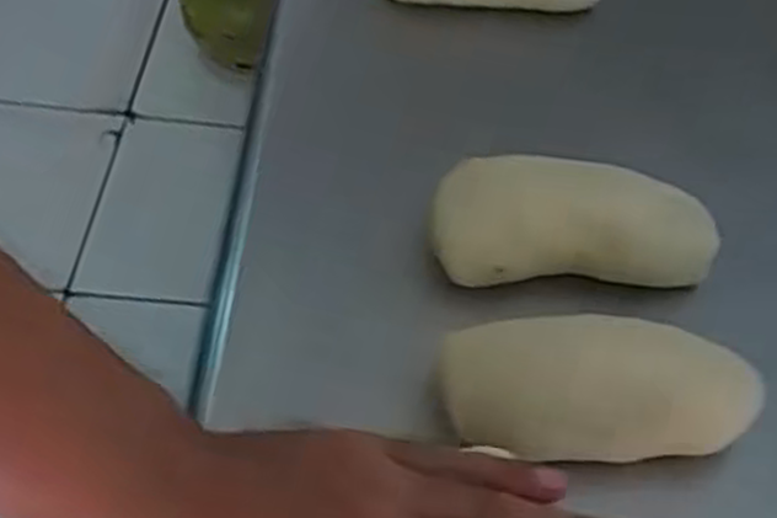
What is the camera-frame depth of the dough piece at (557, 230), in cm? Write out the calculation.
Edges: (430, 221), (716, 224)
Actual size across the line of sight: about 13.3 cm
Apparent size = sqrt((716 - 430)^2 + (224 - 221)^2) = 286 px
Focal length: about 970 px
Distance = focal length * actual size / apparent size = 970 * 13.3 / 286 = 45.1 cm
